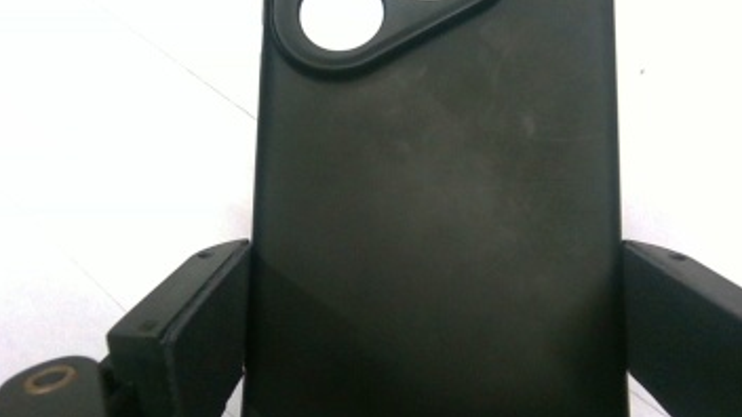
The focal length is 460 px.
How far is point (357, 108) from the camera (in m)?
0.083
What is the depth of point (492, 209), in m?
0.080
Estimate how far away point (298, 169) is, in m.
0.083
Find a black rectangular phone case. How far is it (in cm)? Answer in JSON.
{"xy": [435, 382], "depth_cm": 7.8}
